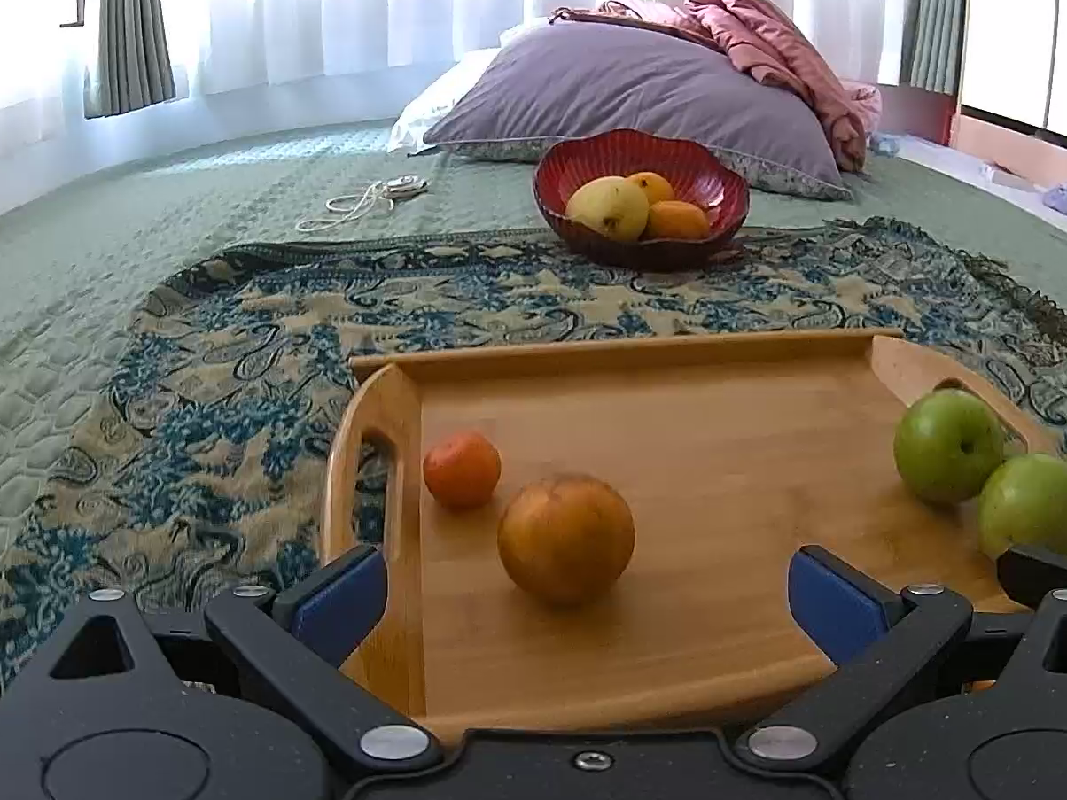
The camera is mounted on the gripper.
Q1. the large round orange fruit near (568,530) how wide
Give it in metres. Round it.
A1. 0.05 metres.

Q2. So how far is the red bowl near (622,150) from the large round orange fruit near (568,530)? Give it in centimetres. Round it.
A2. 57 centimetres.

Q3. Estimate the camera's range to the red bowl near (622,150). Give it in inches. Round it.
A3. 27 inches.

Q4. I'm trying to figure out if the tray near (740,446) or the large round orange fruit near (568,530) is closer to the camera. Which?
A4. The large round orange fruit.

